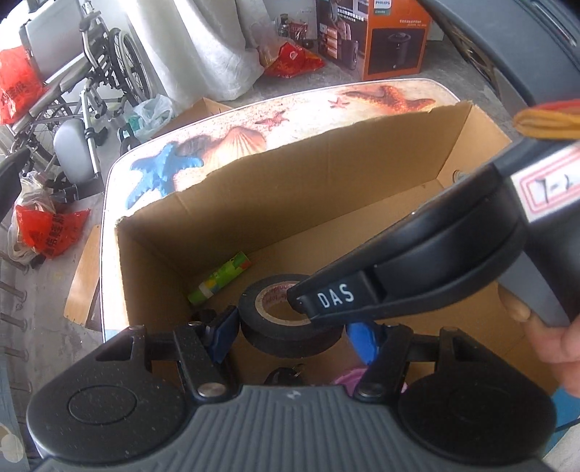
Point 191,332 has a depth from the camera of 91 mm.
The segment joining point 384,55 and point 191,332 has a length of 1395 mm.
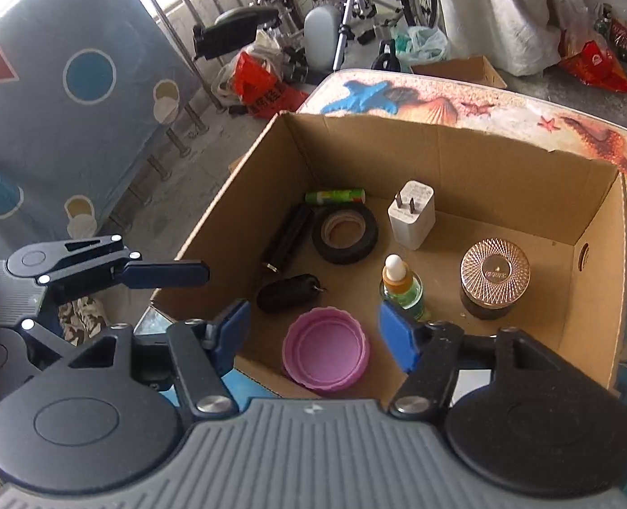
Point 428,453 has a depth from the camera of 46 mm.
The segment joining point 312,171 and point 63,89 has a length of 1111 mm.
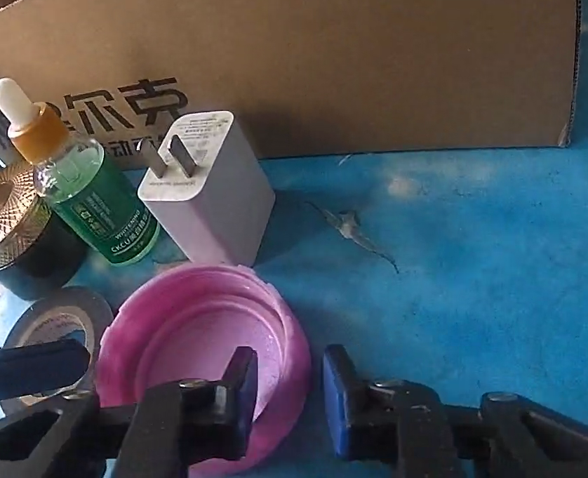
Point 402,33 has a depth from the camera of 168 mm.
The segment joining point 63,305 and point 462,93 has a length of 184 mm.
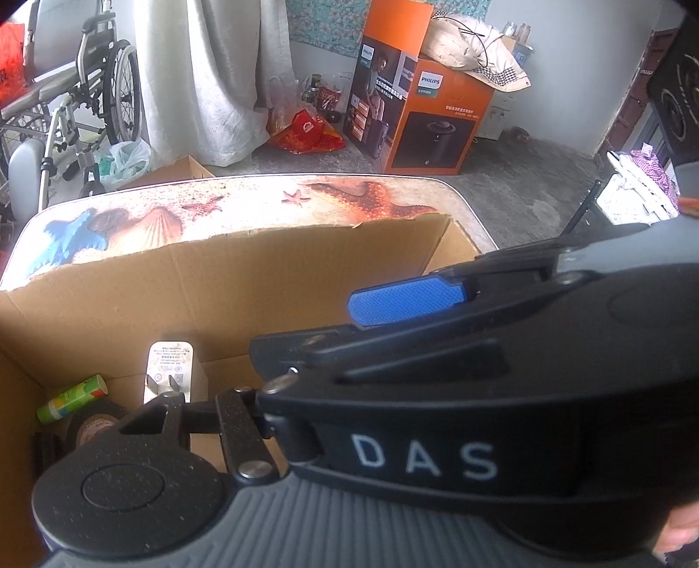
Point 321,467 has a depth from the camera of 58 mm.
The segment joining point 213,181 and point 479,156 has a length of 1674 mm.
